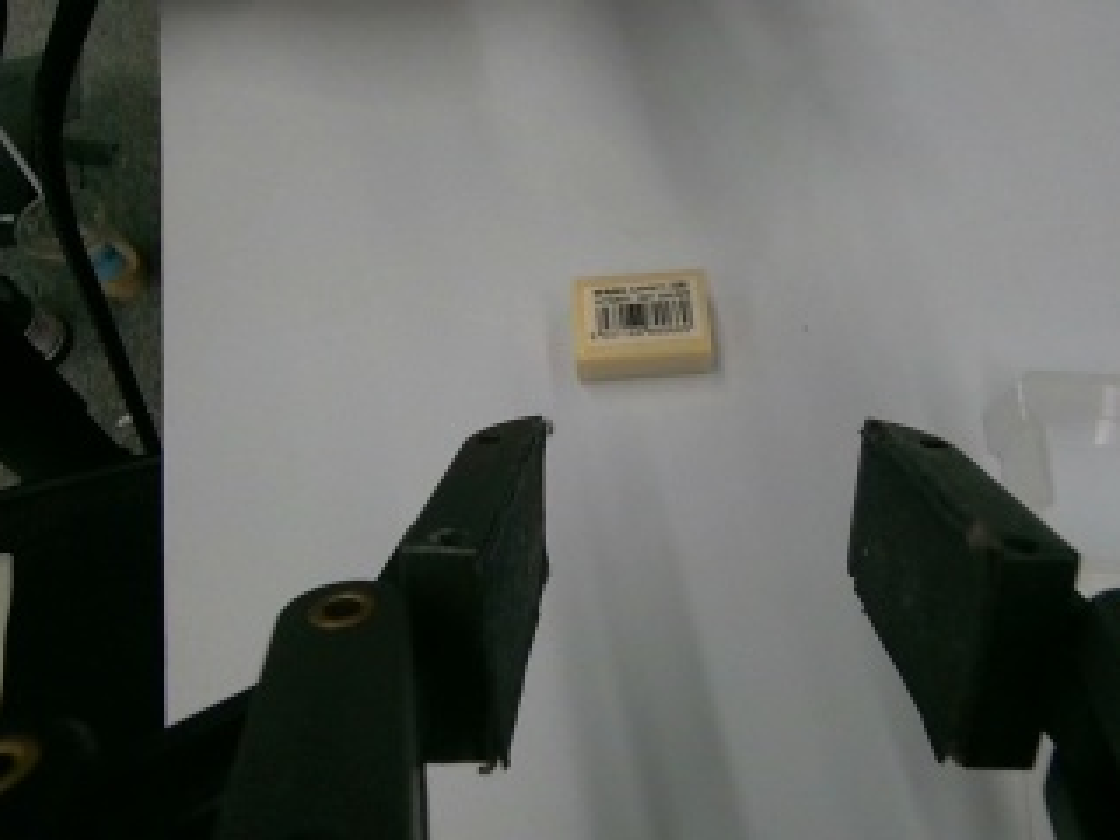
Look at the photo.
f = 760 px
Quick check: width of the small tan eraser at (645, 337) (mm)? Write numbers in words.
Thirty-one millimetres
